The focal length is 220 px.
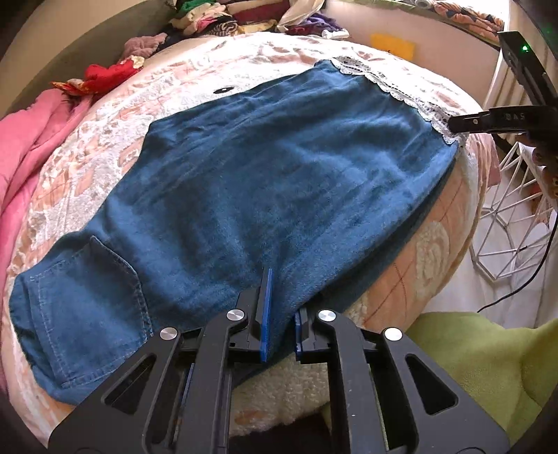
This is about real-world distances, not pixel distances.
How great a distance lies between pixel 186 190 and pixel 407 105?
236mm

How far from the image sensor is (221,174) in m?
0.155

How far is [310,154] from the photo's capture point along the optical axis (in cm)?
15.8

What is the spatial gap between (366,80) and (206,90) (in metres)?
0.234

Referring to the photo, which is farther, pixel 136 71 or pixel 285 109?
pixel 136 71

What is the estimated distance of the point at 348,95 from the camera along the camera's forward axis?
0.607 ft

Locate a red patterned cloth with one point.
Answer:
[104,75]

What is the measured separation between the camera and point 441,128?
0.163 m

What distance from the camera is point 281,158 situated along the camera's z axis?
15.8 cm

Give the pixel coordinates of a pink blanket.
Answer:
(31,139)

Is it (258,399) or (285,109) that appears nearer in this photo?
(258,399)

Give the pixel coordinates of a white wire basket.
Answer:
[513, 217]

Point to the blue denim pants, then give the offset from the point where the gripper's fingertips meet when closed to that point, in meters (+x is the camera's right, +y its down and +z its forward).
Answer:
[264,182], offset (-0.009, -0.064, 0.021)

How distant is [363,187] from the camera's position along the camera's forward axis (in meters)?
0.142

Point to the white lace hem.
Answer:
(394, 89)

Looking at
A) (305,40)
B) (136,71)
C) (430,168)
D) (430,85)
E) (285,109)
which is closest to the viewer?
(430,168)

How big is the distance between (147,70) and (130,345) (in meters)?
1.046

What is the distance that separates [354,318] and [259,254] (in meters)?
0.074

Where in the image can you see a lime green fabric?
(488, 356)

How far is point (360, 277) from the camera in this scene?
0.125 m

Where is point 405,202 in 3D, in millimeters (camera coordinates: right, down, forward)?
(88, -14, 131)

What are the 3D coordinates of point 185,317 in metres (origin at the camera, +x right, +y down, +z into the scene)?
(-0.056, 0.056, 0.112)

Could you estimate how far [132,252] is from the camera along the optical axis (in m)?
0.125
